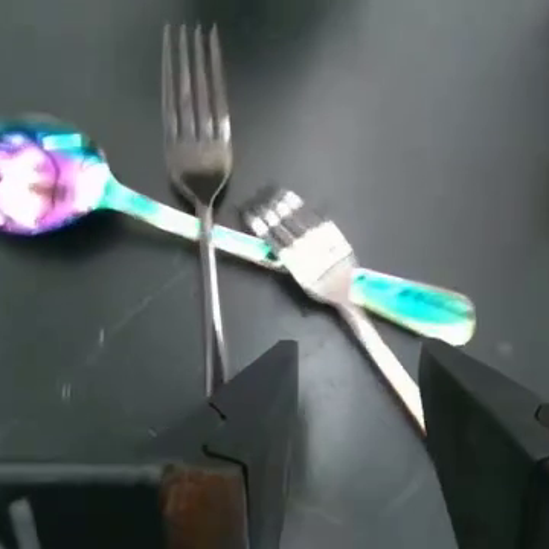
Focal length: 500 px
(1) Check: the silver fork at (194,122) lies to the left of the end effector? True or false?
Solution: True.
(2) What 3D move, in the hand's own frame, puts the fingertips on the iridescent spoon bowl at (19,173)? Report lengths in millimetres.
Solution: It's 109 millimetres left, 30 millimetres up and 73 millimetres forward in the gripper's frame.
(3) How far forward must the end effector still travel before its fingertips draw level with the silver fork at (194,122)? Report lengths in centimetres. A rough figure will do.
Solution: Around 11 centimetres forward.
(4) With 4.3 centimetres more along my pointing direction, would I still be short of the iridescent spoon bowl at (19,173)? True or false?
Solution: True.
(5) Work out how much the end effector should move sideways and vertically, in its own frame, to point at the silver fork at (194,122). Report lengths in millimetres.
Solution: To line the gripper up with the silver fork at (194,122) in its own frame, it should move 57 millimetres left and 44 millimetres up.
